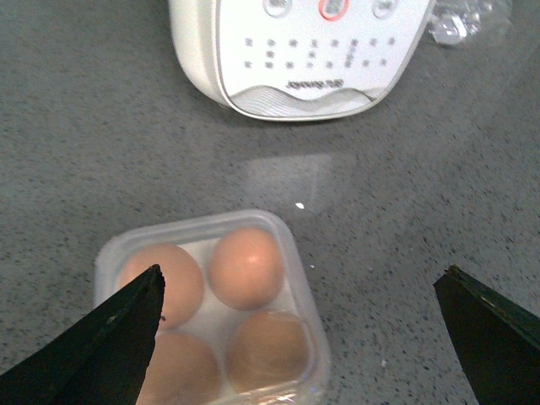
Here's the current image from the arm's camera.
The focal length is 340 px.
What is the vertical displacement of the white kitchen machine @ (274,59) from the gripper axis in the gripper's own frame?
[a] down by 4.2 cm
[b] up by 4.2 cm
[b]
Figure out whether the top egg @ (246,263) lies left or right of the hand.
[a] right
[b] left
[b]
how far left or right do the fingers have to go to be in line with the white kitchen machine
left by 0.5 cm
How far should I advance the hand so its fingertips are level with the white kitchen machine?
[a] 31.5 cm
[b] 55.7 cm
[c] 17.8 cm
[c]
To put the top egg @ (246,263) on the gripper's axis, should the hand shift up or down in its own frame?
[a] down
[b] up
[a]
